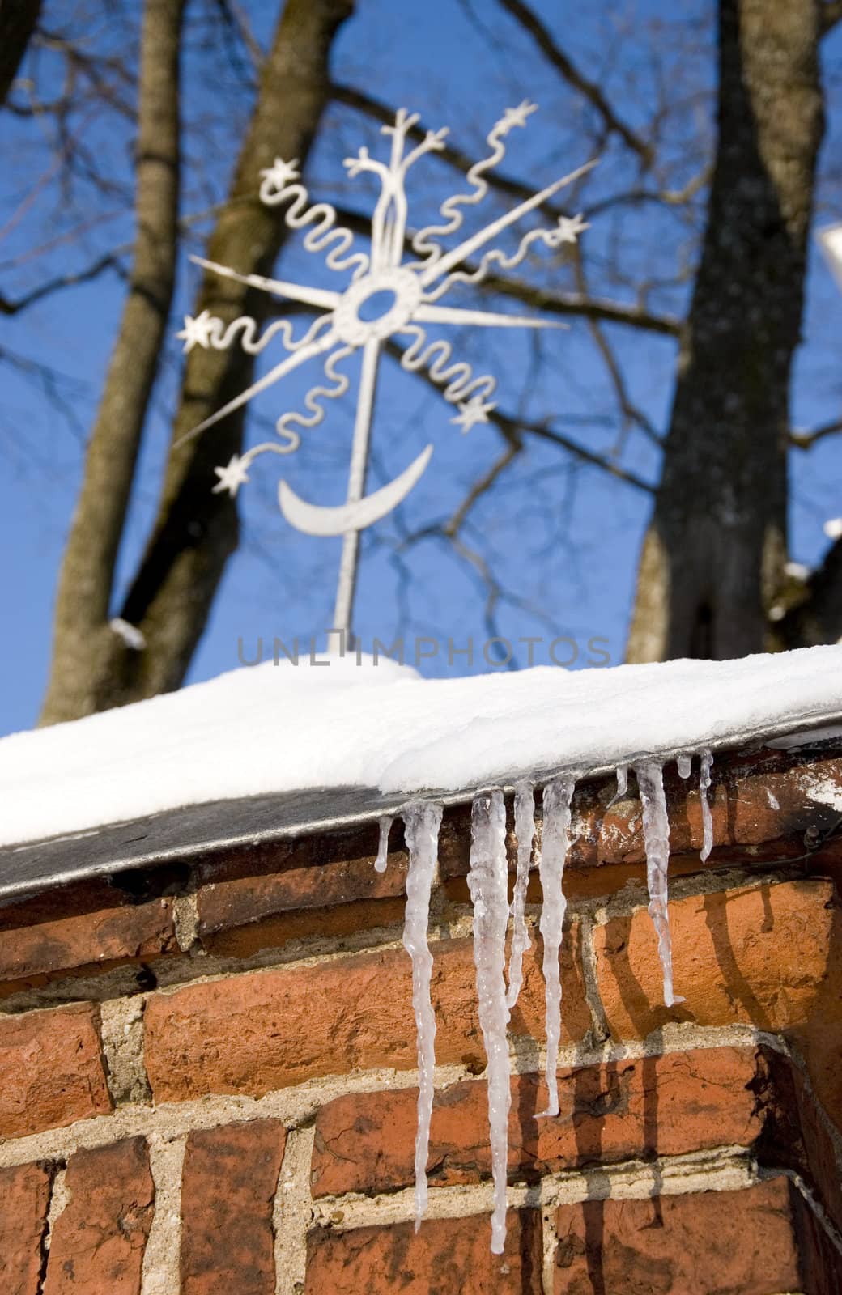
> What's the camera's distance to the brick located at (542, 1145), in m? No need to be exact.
about 1.2 m
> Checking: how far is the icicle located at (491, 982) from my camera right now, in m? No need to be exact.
about 1.2 m
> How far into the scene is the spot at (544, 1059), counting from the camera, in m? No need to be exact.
about 1.2 m
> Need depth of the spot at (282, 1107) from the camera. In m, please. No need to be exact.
about 1.2 m
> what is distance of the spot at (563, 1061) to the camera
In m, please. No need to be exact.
about 1.2 m
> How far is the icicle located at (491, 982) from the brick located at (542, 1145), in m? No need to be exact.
about 0.1 m
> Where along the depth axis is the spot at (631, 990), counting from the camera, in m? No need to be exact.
about 1.2 m
